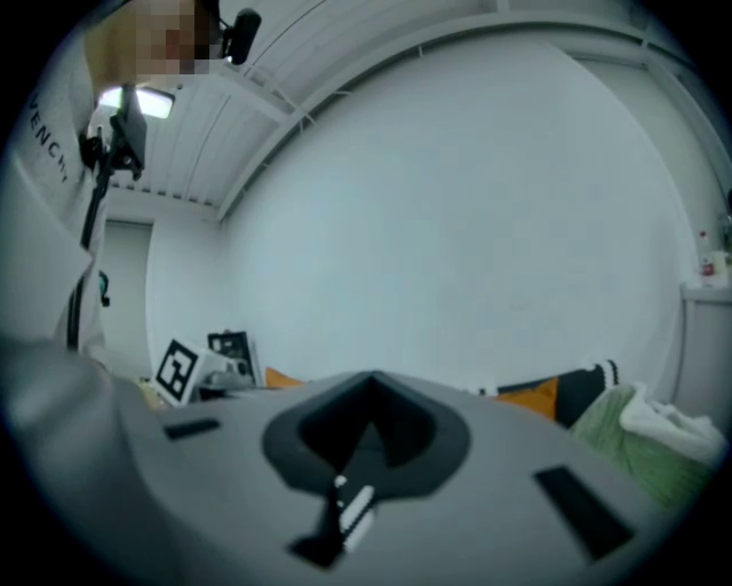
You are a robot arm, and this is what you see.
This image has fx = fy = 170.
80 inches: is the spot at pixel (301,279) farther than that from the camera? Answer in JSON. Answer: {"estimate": false}
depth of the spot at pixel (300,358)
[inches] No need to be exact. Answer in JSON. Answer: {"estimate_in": 42}
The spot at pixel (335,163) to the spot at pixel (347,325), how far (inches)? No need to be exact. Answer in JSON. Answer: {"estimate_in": 39}
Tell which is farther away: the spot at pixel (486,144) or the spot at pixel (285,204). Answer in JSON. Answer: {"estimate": "spot at pixel (285,204)"}
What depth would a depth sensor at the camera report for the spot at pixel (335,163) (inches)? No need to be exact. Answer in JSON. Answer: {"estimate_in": 37}
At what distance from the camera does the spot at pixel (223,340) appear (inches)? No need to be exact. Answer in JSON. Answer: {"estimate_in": 49}
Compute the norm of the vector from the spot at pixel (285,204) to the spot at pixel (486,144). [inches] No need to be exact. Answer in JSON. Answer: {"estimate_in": 53}
